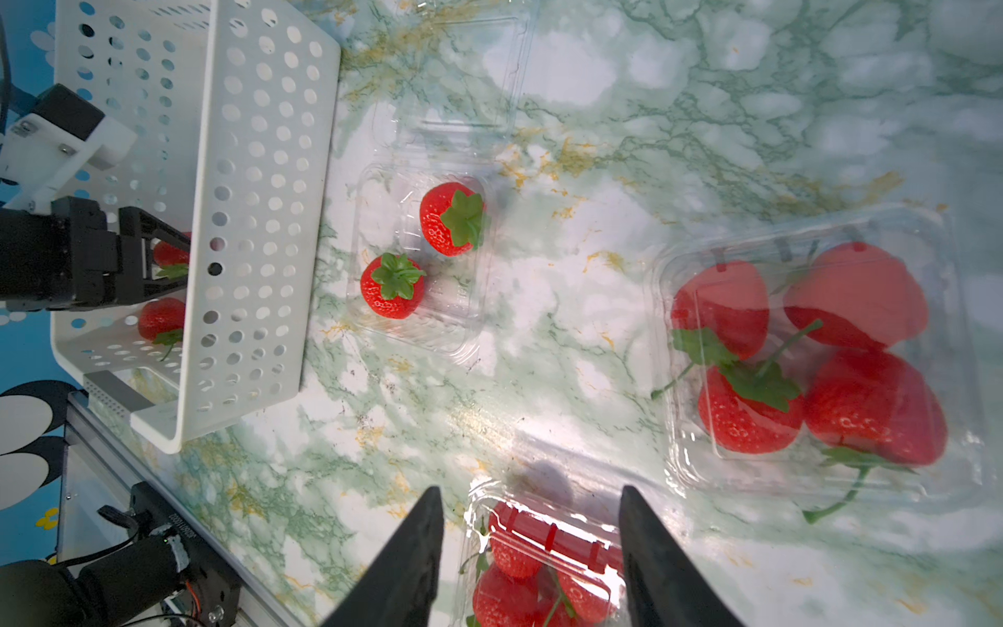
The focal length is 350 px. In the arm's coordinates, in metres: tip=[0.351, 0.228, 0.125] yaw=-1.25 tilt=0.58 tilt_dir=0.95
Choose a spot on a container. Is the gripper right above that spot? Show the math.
Container: pixel (830, 279)
Where the gripper would land: (593, 400)
Offset right in the picture ≈ 0.096 m
Offset up in the picture ≈ 0.062 m
Picture right, in the arm's axes = (cos(yaw), sin(yaw)) = (cos(-1.25), sin(-1.25)) = (0.315, -0.949)
Picture up, in the arm's axes = (-sin(yaw), cos(yaw)) = (0.949, 0.315)
Move = offset right × picture right + offset up × picture up = 0.096 × (0.315, -0.949) + 0.062 × (0.949, 0.315) = (0.089, -0.072) m
Goal = tip + move = (0.351, 0.228) + (0.089, -0.072) = (0.440, 0.156) m
Length of the move = √(0.089² + (-0.072)²) = 0.114 m
Lined up (within 0.02 m)? 0.114 ≥ 0.02, so no
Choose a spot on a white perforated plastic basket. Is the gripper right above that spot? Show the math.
White perforated plastic basket: pixel (217, 74)
Where the gripper would land: (593, 400)
Offset right in the picture ≈ -0.191 m
Offset up in the picture ≈ 0.168 m
Picture right, in the arm's axes = (cos(yaw), sin(yaw)) = (cos(-1.25), sin(-1.25)) = (0.315, -0.949)
Picture up, in the arm's axes = (-sin(yaw), cos(yaw)) = (0.949, 0.315)
Move = offset right × picture right + offset up × picture up = -0.191 × (0.315, -0.949) + 0.168 × (0.949, 0.315) = (0.099, 0.234) m
Goal = tip + move = (0.351, 0.228) + (0.099, 0.234) = (0.450, 0.462) m
Length of the move = √(0.099² + 0.234²) = 0.254 m
Lined up (within 0.02 m)? 0.254 ≥ 0.02, so no
